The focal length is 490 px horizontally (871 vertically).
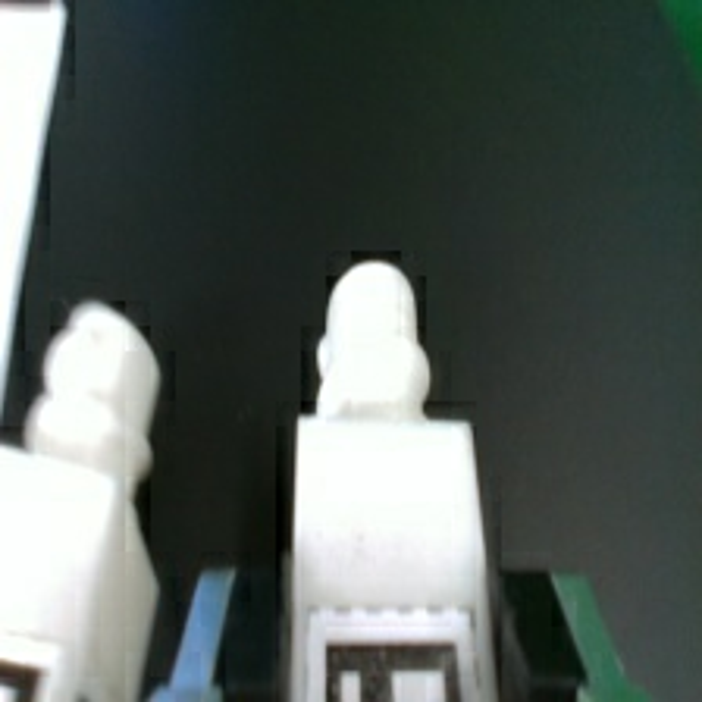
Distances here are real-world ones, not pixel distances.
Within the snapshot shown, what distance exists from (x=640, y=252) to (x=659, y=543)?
6.3cm

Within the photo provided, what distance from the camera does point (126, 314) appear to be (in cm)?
14.4

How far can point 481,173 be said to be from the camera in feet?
0.58

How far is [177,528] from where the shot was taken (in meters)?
0.12

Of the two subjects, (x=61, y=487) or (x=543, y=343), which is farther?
(x=543, y=343)

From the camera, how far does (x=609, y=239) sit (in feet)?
0.56

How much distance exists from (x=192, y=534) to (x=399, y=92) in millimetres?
120

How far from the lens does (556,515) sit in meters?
0.13

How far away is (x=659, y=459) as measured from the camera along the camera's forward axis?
5.65 inches

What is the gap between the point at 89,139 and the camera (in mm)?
166

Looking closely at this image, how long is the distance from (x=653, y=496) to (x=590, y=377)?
0.03 m

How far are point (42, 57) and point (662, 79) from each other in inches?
9.62

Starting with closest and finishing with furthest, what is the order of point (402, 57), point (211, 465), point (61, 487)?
1. point (61, 487)
2. point (211, 465)
3. point (402, 57)

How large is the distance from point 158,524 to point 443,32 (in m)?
0.15

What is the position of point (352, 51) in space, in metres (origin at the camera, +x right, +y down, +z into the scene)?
(-0.001, -0.066, 0.197)

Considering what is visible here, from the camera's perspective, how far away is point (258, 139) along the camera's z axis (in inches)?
6.84

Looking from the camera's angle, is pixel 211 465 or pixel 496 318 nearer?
pixel 211 465

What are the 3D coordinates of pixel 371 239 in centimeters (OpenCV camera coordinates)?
(0.5, -2.0, 16.2)

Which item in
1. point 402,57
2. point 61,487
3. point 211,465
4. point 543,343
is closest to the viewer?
point 61,487

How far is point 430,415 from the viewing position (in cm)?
14.1

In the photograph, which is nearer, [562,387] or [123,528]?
[123,528]

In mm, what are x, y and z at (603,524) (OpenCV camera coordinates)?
(67, 27, 135)

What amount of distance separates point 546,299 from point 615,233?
0.04 m
